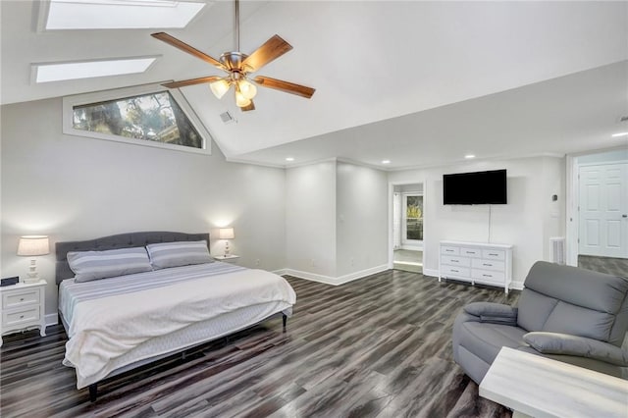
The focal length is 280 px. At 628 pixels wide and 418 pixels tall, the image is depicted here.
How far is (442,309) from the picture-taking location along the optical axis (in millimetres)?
4156

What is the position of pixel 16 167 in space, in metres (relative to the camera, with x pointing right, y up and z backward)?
(-3.60, 0.50, -3.42)

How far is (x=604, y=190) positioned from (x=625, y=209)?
0.59 m

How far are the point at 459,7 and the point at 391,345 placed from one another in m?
3.19

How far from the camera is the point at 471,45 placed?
7.90ft

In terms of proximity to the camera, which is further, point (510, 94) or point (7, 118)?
point (7, 118)

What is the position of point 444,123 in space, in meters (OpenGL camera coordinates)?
(1.56, 1.03, -3.40)

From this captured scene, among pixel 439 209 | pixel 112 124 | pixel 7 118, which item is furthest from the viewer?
pixel 439 209

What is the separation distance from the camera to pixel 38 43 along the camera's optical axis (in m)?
2.19

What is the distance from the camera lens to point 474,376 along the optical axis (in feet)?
7.40

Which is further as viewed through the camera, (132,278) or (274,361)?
(132,278)

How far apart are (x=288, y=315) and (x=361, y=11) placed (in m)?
3.33

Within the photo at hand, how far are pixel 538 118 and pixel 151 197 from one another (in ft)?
17.6

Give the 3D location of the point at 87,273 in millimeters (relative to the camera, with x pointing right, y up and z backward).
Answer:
(-2702, -768, -3383)

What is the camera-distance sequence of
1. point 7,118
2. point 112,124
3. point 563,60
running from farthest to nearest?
point 112,124 > point 7,118 > point 563,60

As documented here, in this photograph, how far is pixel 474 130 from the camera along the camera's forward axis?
12.0 feet

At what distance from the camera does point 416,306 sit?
14.0 ft

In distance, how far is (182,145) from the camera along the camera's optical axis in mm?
4922

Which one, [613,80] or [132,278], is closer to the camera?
[613,80]

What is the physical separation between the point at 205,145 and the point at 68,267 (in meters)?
2.75

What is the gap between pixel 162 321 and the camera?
248cm

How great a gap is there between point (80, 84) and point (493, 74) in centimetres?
449

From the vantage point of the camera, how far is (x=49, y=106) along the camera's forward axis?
12.0ft
